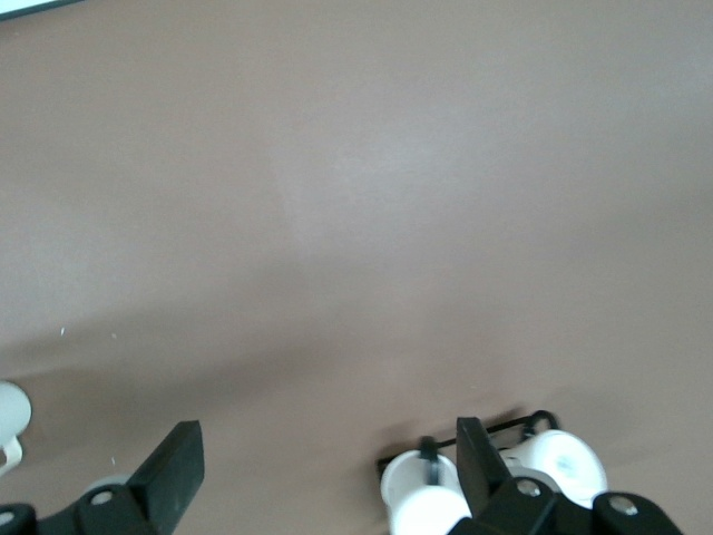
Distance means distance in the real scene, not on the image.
1. How distant is the spot at (381,508) from the spot at (41,167)?
~626mm.
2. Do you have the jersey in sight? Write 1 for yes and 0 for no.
0
3. What is the Euclidean distance between the mugs at (423,506) and the spot at (9,183)? It may not be in the frame, in which case answer "null".
~607mm.
